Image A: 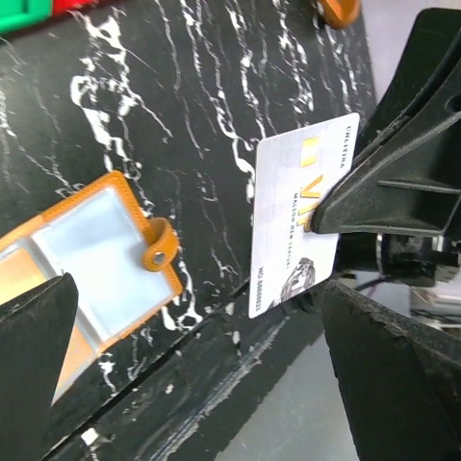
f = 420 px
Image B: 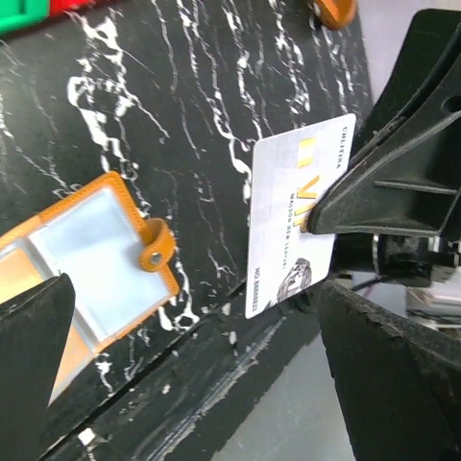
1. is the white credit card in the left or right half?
Right
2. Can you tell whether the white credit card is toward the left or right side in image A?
Right
